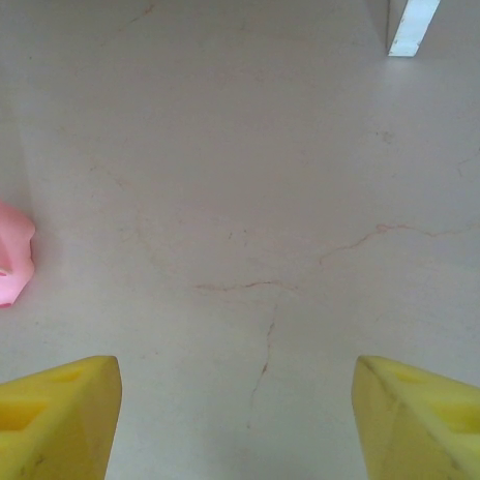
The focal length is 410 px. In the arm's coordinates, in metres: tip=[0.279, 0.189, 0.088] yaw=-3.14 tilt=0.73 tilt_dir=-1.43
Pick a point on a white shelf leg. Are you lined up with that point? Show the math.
White shelf leg: at (416, 20)
Spot straight below the gripper: (259, 359)
Offset right in the image ≈ 0.066 m
Offset up in the image ≈ 0.133 m
Image right, in the arm's axes = (cos(yaw), sin(yaw)) = (cos(-3.14), sin(-3.14)) = (-1.000, -0.002)
Image up, in the arm's axes = (-sin(yaw), cos(yaw)) = (0.002, -1.000)
Move = offset right · image right + offset up · image up = 0.066 · (-1.000, -0.002) + 0.133 · (0.002, -1.000) = (-0.066, -0.133) m
New position = tip + move = (0.279, 0.189) + (-0.066, -0.133) = (0.213, 0.056) m
Length of the move = √((-0.066)² + (-0.133)²) = 0.148 m
Lined up (within 0.02 m)? 0.148 ≥ 0.02, so no
